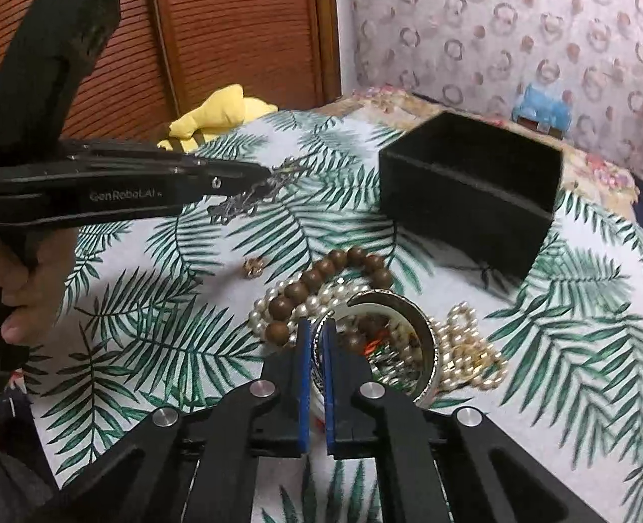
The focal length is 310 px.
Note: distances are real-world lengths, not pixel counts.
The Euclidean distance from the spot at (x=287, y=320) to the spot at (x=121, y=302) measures 14 cm.
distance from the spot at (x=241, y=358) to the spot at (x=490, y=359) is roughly 14 cm
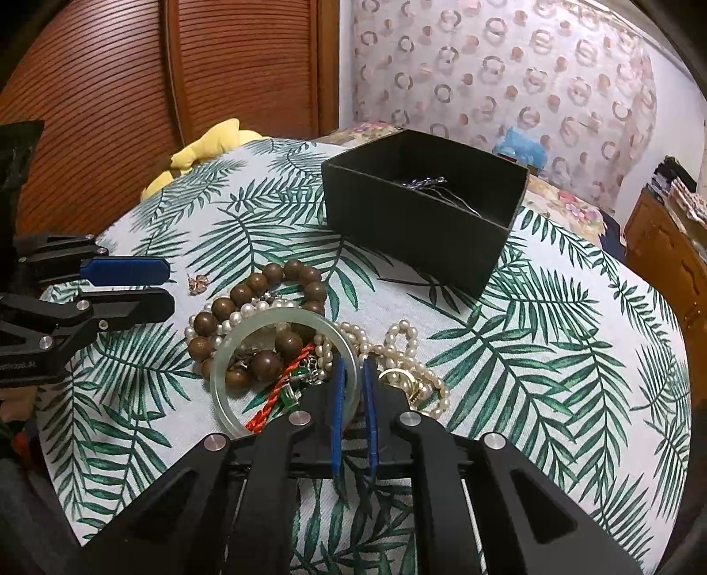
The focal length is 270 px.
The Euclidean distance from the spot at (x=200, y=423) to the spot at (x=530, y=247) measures 27 cm.
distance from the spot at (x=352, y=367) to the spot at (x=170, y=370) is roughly 11 cm
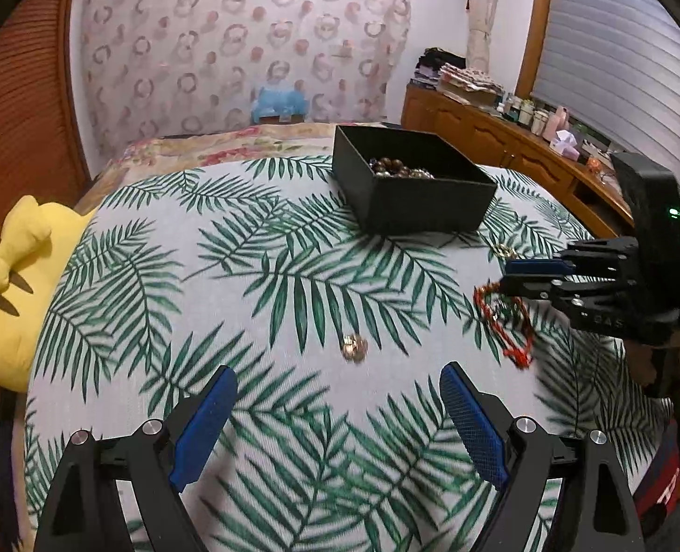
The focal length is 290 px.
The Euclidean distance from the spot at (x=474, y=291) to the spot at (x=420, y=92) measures 215 cm.
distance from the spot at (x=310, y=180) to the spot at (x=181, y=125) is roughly 193 cm
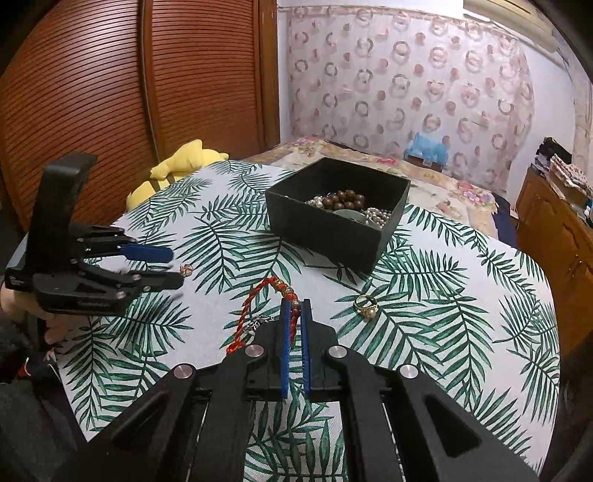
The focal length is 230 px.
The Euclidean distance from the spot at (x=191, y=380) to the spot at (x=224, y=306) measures 14 cm.
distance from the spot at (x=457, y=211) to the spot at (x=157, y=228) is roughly 111 cm
